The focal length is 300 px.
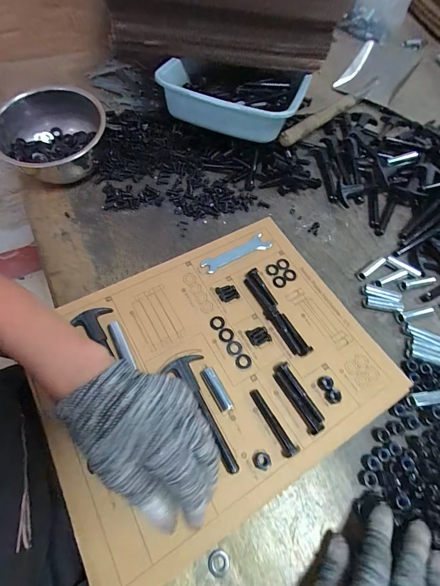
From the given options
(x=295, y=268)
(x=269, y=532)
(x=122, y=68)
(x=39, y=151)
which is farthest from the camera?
(x=122, y=68)

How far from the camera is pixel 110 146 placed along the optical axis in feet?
1.74

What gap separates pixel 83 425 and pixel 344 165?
0.61 metres

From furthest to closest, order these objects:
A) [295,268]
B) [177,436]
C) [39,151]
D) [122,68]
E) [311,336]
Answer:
1. [122,68]
2. [39,151]
3. [295,268]
4. [311,336]
5. [177,436]

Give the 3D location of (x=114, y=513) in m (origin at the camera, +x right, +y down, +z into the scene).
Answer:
(-0.099, 0.208, 0.282)

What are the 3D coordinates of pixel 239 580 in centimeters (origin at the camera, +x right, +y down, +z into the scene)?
(1.8, 26.7, 27.7)

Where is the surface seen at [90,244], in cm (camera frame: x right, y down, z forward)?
(-19.3, -7.2, 44.3)

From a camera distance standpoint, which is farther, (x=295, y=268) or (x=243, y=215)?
(x=243, y=215)

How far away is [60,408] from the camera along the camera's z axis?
0.688ft

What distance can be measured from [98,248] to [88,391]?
0.924 feet

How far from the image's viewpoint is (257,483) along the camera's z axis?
0.990ft

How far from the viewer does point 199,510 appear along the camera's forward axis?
21.1 centimetres

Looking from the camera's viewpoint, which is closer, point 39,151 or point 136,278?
point 136,278

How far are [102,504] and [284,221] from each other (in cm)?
44.5

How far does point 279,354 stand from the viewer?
373 mm

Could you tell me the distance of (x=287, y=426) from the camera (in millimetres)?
334

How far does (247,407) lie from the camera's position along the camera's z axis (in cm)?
34.0

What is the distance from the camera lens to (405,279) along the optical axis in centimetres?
45.5

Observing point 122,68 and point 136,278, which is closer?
point 136,278

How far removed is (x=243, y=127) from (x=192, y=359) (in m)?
0.39

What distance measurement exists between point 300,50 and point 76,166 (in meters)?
0.46

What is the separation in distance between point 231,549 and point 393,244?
481 millimetres

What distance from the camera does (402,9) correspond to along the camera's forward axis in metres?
0.98
